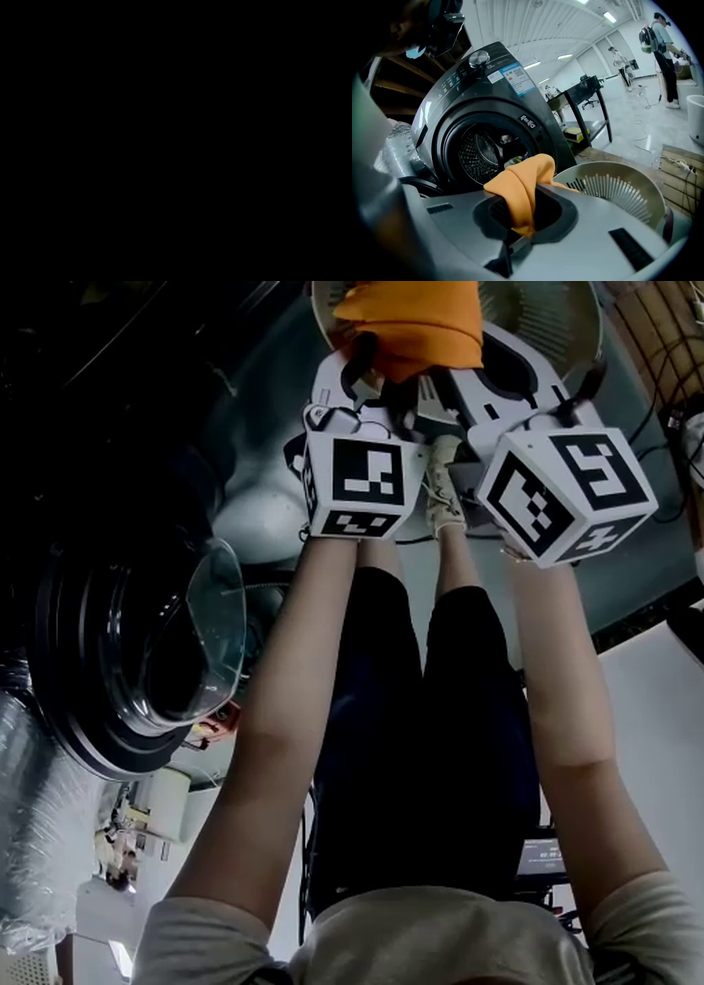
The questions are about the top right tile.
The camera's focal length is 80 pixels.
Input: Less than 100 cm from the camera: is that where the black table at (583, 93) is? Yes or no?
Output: yes
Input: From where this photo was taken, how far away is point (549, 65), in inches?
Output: Maybe 128.8 in.
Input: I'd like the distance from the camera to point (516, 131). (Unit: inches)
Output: I'd say 10.0 in.
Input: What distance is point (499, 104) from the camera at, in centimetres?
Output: It's 22.0 cm away.
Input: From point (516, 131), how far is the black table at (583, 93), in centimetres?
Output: I get 67.9 cm.
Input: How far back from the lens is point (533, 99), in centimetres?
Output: 23.0 cm, roughly.
